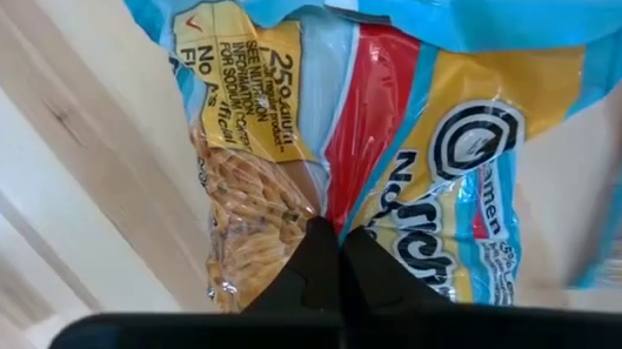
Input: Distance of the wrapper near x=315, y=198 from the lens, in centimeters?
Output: about 10.5 cm
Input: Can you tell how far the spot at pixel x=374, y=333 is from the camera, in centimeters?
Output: about 6.5 cm
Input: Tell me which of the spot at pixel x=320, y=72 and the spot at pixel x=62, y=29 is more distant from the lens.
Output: the spot at pixel x=62, y=29
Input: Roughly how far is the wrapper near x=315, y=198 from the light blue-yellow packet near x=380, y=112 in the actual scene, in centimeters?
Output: about 2.9 cm
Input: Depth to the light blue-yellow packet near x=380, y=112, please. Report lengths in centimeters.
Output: about 10.2 cm
